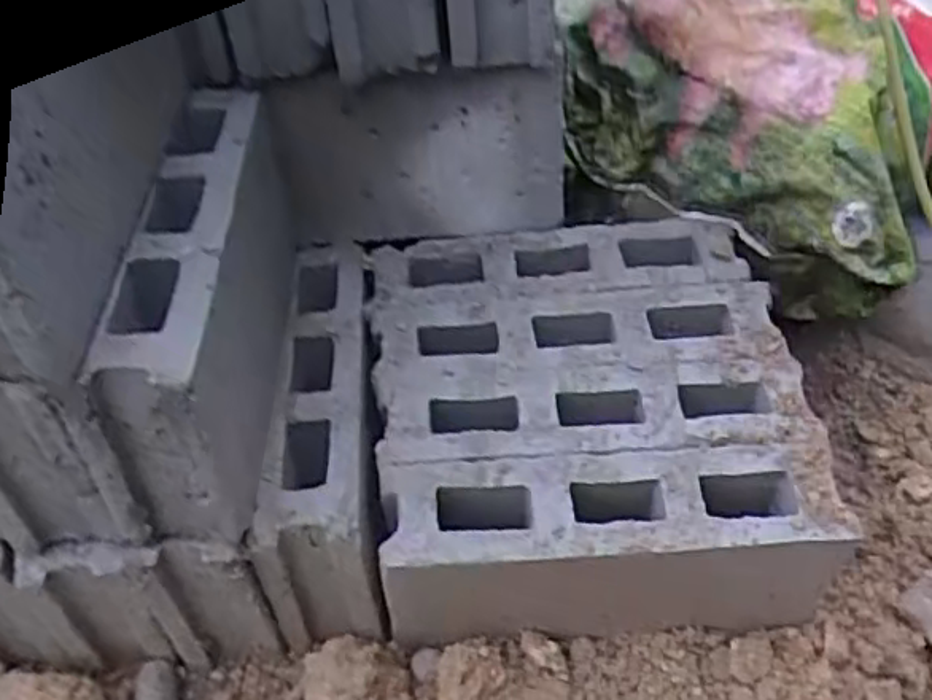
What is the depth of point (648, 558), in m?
0.811
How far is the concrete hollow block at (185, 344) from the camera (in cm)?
81.0
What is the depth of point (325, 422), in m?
0.893
